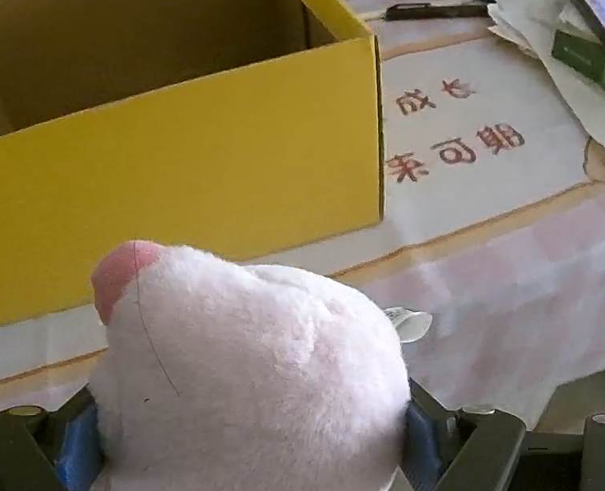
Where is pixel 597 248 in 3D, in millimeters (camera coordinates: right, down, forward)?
(167, 2, 309)

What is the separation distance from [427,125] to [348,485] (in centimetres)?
32.5

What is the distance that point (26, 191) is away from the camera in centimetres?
25.1

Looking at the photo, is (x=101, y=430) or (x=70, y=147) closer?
(x=101, y=430)

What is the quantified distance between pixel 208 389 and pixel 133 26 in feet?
1.258

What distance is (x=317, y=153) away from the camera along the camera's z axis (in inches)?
11.30

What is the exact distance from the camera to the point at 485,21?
1.604ft

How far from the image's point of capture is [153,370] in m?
0.101

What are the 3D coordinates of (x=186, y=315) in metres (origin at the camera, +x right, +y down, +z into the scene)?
(-0.020, 0.012, 0.103)

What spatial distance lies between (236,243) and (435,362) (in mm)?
130

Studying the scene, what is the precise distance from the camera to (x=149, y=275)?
0.109 metres

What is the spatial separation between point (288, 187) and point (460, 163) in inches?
5.08

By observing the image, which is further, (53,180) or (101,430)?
(53,180)

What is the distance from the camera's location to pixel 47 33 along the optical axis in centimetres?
39.5

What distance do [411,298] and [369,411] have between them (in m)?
0.203

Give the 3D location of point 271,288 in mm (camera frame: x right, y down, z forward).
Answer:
(-6, 8, 110)

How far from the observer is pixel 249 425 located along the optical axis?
0.319ft

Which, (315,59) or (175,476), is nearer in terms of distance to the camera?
(175,476)

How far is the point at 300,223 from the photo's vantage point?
31.7cm

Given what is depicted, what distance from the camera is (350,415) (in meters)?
0.100

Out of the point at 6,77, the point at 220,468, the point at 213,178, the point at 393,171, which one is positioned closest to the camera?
the point at 220,468

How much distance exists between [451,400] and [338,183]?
0.169 meters

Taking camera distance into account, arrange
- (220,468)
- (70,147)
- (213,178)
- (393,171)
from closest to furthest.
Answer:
(220,468), (70,147), (213,178), (393,171)
